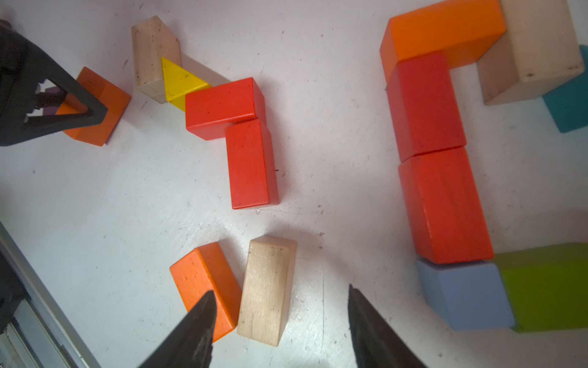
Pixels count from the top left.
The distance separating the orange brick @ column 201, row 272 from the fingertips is 0.085 m.
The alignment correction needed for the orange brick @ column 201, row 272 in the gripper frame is 0.063 m left and 0.034 m down.
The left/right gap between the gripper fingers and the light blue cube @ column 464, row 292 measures 0.097 m right.
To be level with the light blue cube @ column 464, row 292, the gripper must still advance 0.014 m.
